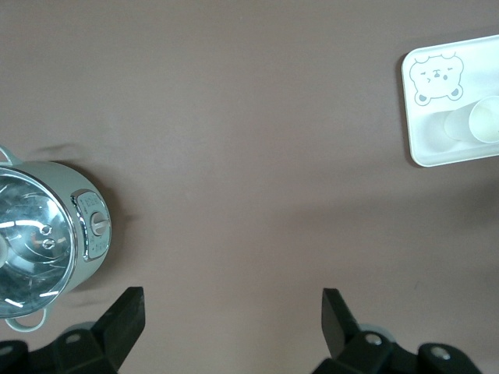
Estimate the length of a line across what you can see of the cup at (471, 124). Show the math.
Real span ≈ 6.2 cm
Edge pixels: (471, 104), (471, 141)
Span in pixels = 141 - 104 = 37 px
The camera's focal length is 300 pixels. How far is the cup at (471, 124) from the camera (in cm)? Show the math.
Depth = focal length * real span / span in pixels = 300 * 6.2 / 37 = 50.3 cm
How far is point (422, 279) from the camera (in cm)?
61.4
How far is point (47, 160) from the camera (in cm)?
58.1
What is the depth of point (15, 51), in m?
0.558
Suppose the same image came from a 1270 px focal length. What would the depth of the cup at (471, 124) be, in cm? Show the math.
Depth = focal length * real span / span in pixels = 1270 * 6.2 / 37 = 212.8 cm
